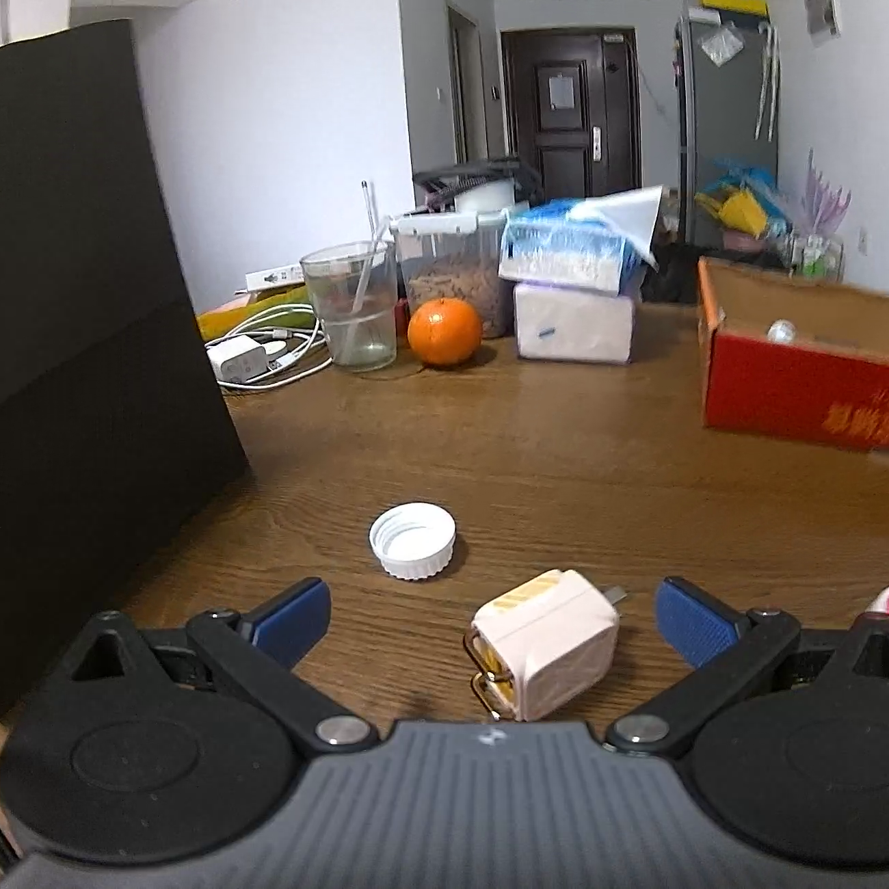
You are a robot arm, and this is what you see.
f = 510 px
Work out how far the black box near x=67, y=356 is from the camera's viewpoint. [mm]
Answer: 188 mm
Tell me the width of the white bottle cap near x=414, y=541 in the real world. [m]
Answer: 0.042 m
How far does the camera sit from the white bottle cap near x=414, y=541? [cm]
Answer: 23.8 cm
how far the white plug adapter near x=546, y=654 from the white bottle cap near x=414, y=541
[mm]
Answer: 103 mm
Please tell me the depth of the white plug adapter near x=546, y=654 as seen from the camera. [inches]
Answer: 6.0 in
